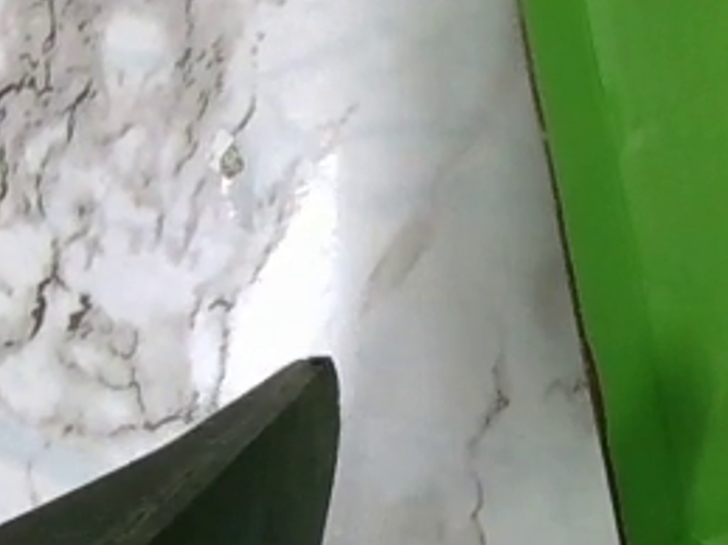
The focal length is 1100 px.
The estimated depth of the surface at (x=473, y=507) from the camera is 0.196 m.
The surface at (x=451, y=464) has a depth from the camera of 0.195 m.
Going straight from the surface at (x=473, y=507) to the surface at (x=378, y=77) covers 0.077 m.
